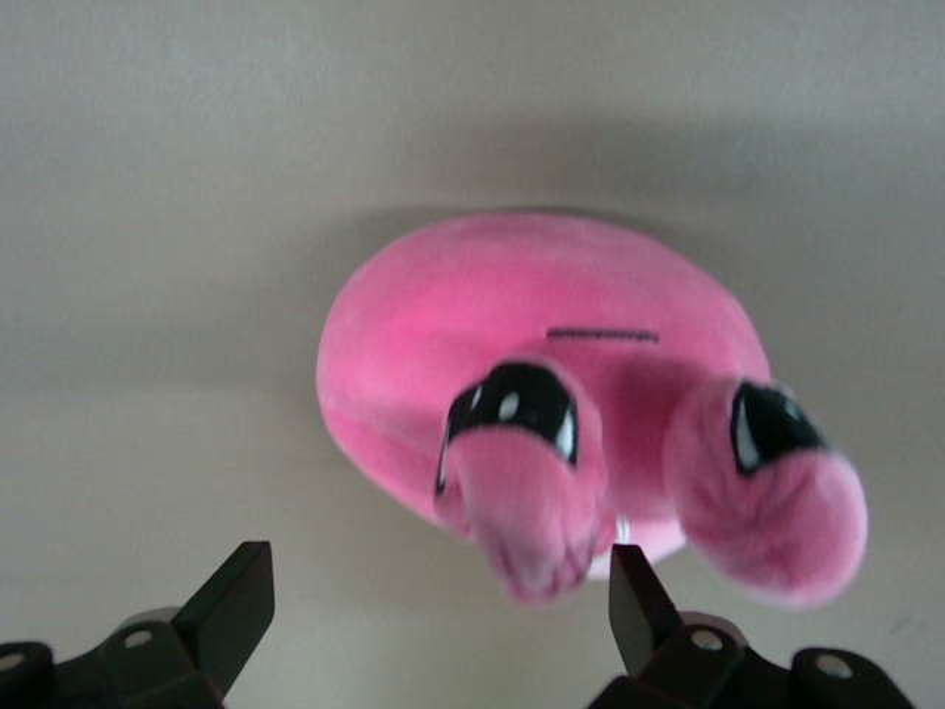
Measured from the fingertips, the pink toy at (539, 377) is 64 millimetres away.
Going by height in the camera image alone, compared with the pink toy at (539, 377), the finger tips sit lower.
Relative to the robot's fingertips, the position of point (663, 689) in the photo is lower.
